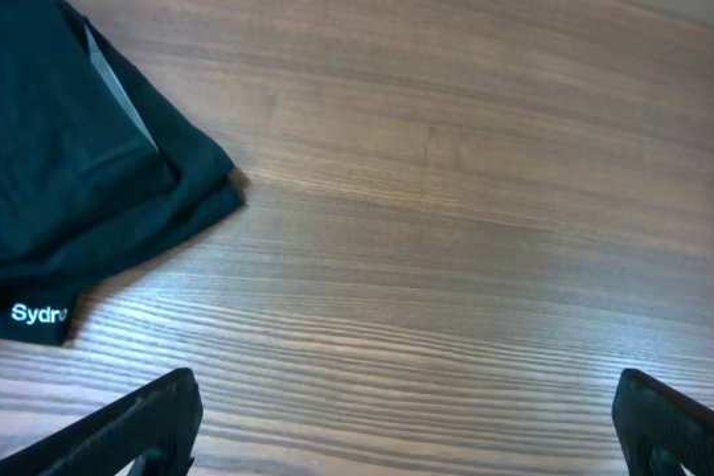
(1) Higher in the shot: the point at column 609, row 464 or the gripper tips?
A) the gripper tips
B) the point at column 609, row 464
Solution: A) the gripper tips
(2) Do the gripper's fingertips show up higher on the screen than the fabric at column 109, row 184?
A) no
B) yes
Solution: A) no
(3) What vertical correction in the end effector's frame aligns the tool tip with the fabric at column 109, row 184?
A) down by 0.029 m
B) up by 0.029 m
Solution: A) down by 0.029 m
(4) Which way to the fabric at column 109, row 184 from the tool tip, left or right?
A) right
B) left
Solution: B) left
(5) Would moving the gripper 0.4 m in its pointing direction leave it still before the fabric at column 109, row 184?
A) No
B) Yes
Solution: A) No
